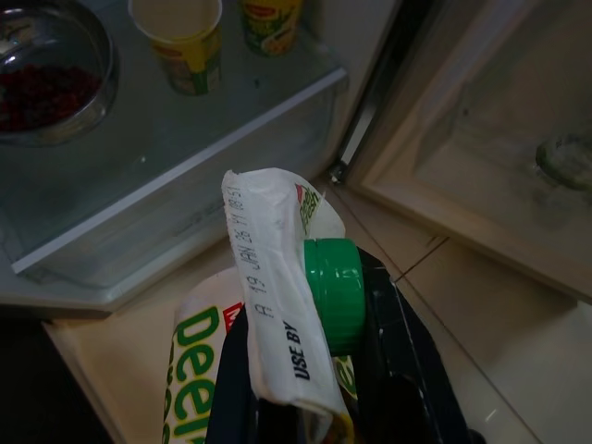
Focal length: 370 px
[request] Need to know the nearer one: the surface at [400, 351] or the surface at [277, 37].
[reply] The surface at [400, 351].
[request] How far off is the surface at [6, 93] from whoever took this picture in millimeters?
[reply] 347 mm.
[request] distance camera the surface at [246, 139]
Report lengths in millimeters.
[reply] 435 mm.
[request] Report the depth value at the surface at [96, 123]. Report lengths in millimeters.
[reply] 380 mm.
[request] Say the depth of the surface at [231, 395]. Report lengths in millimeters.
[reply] 64 mm.
